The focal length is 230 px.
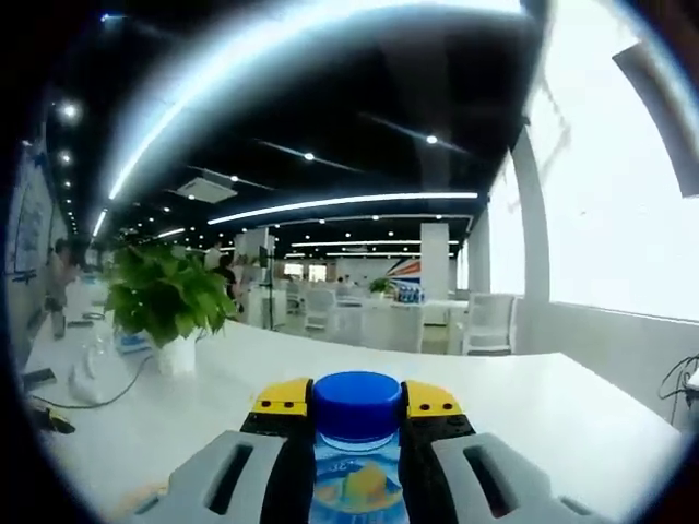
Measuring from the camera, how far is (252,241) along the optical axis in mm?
4342

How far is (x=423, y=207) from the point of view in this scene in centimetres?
455.9

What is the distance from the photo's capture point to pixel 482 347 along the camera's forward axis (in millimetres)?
1691

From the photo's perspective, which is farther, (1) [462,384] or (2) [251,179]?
(2) [251,179]

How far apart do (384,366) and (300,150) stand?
304.8 centimetres

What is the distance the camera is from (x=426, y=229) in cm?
492.0

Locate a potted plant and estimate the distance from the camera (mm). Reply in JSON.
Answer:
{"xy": [166, 300], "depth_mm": 359}

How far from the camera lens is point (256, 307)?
364.8cm

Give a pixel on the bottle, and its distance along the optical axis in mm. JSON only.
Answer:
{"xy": [357, 436], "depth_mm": 73}

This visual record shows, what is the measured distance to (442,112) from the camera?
7.019 feet

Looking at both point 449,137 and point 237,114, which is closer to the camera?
point 237,114

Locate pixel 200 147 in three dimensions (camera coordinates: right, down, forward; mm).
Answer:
(-2264, -1715, 2360)

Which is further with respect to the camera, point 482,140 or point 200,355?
point 482,140

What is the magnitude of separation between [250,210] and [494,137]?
14.725 feet

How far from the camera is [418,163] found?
3178mm

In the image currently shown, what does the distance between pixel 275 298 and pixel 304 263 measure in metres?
1.22

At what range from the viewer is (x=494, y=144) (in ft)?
8.30

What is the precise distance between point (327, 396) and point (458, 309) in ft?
9.11

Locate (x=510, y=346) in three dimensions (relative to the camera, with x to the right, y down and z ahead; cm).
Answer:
(130.1, 67.5, 160.5)
